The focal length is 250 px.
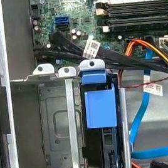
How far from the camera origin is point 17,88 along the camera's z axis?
254 mm

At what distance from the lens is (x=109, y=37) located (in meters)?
0.314

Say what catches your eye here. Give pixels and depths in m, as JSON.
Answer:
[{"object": "single disk", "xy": [99, 110], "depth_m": 0.175}]

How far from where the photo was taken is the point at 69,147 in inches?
13.07

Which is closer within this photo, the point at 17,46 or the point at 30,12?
the point at 17,46

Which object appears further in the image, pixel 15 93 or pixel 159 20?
pixel 159 20

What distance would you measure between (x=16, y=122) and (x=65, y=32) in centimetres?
13.3

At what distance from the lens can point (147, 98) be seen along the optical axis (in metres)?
0.262

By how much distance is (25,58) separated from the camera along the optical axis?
0.896 ft

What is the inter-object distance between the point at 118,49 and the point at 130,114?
0.288 feet

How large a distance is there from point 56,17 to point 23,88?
103 millimetres

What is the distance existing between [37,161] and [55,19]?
0.567 ft

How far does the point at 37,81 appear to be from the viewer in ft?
0.669

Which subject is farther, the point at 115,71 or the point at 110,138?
the point at 115,71

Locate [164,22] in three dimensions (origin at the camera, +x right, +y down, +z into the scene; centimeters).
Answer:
(9.2, -7.0, 28.1)

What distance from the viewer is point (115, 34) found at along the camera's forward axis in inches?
12.30

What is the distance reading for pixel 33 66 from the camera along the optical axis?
0.305 m

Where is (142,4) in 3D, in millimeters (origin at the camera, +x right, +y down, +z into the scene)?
(72, -98, 306)
